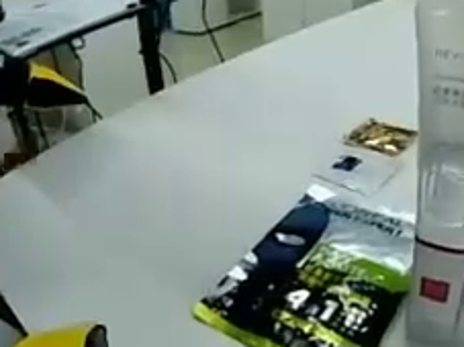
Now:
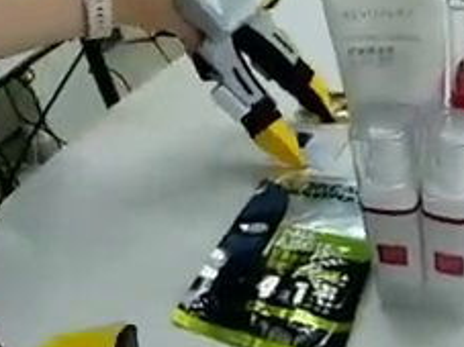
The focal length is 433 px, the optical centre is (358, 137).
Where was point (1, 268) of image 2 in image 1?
[19, 226]
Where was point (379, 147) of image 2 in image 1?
[446, 185]
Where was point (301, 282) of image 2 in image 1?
[331, 301]
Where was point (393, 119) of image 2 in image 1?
out of view
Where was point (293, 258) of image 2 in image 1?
[326, 276]
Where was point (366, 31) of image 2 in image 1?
[455, 73]
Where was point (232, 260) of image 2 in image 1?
[263, 266]
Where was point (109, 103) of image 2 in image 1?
[153, 88]
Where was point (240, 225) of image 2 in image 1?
[276, 234]
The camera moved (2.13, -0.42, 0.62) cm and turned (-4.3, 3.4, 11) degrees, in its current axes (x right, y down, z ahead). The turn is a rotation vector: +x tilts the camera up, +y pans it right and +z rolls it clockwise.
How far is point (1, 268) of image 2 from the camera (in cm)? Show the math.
Same point in image 1: (19, 226)
Lens distortion: too large to triangulate
Depth ≈ 29.4 cm
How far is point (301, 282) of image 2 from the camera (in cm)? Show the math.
Same point in image 1: (331, 301)
Lens distortion: too large to triangulate
Depth ≈ 25.8 cm
